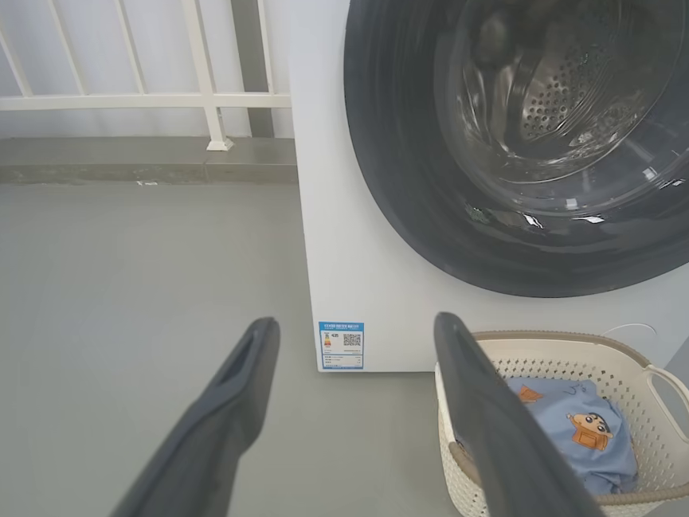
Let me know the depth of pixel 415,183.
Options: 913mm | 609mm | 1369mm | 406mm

406mm

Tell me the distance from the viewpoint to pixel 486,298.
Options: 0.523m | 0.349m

0.523m

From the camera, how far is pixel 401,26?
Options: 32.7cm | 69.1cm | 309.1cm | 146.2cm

32.7cm

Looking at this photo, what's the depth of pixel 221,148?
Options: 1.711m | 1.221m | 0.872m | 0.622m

1.221m

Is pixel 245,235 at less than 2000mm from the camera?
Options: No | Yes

Yes

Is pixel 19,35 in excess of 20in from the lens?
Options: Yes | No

Yes

